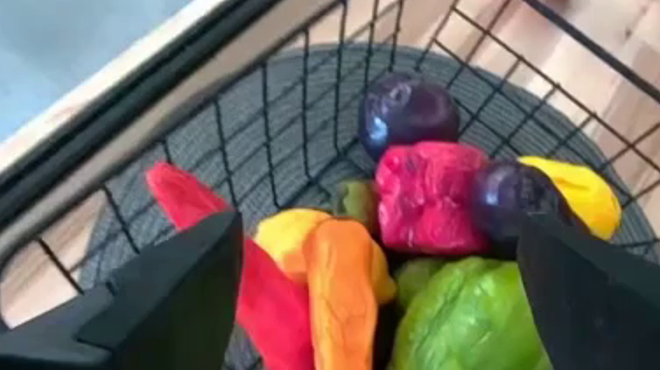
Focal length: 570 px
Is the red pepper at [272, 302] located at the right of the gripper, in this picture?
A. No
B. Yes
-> A.
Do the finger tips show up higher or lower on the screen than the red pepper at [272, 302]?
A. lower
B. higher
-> B.
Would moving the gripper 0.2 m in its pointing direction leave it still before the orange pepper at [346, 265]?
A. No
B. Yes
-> A.
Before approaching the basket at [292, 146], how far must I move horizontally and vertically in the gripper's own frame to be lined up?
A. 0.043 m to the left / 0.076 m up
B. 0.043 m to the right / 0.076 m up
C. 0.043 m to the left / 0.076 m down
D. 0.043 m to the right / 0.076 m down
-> C.
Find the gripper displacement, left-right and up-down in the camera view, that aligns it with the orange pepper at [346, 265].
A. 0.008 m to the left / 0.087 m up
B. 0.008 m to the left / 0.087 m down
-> B.
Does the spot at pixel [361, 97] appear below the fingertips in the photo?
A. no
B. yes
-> A.
